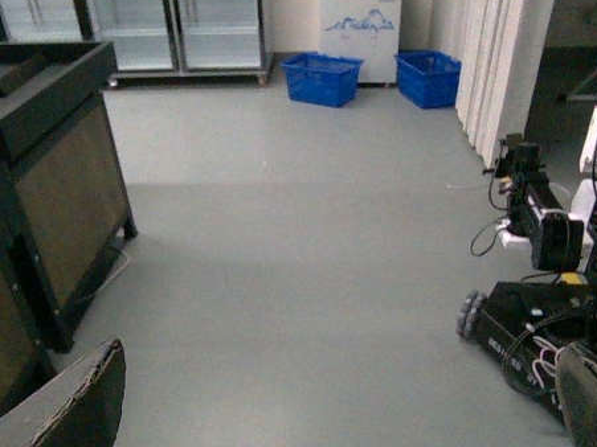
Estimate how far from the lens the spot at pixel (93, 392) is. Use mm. Approximately 84 mm
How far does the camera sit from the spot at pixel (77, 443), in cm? Approximately 8.1 cm
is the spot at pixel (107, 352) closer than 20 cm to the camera Yes
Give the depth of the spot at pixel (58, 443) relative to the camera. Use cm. Approximately 7.5 cm
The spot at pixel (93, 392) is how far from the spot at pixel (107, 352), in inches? Approximately 0.3 in
